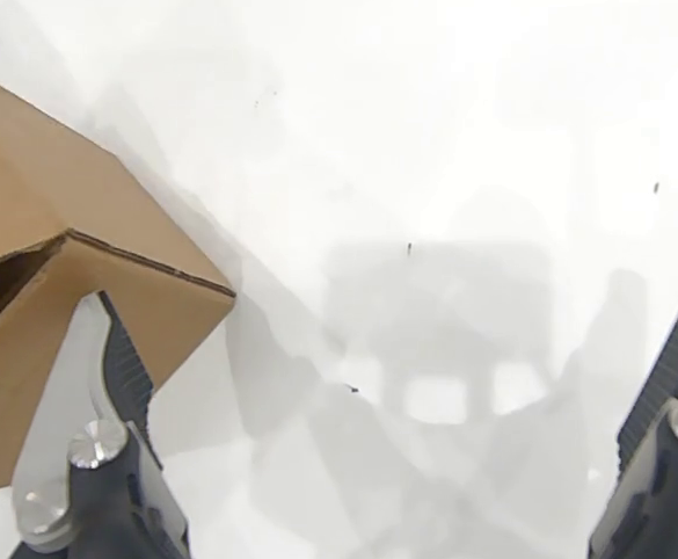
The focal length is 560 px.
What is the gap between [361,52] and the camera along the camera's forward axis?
7.67 inches

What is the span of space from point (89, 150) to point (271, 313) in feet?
0.26

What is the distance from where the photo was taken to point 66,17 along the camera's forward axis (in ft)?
0.76

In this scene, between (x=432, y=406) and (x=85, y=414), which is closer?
(x=85, y=414)

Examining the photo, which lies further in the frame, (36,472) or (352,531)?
(352,531)

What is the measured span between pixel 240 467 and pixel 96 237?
95mm

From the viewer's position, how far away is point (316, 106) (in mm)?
195

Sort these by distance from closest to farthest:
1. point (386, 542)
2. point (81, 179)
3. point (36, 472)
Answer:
point (36, 472), point (81, 179), point (386, 542)

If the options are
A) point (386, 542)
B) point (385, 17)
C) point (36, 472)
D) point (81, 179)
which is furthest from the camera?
point (385, 17)

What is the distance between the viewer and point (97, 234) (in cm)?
11.5

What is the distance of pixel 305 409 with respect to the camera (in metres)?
0.18

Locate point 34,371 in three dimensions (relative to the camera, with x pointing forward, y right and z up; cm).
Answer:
(12.3, -6.5, -2.0)

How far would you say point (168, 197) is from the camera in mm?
202

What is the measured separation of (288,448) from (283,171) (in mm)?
91

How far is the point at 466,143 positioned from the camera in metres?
0.18

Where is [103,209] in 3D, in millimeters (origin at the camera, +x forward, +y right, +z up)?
(135, -55, 17)

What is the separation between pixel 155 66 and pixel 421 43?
102 millimetres

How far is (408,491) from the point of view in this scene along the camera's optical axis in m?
0.16

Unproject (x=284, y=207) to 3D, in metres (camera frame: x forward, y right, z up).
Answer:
(0.191, -0.016, 0.025)

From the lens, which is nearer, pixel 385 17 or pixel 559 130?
pixel 559 130

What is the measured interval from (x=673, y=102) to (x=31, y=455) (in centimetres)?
18.9

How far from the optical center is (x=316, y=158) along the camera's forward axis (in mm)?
191
